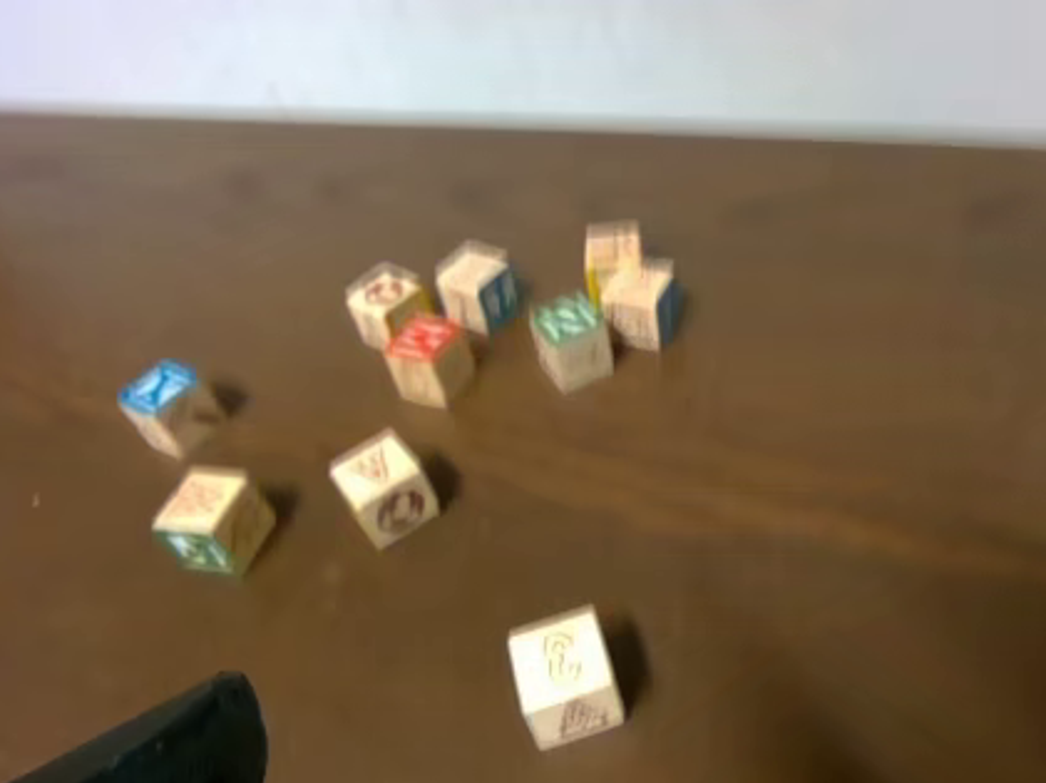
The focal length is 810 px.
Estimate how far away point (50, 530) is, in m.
0.372
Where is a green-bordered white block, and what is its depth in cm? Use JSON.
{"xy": [214, 520], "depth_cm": 32.5}
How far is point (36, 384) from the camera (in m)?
0.454
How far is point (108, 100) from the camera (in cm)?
73.3
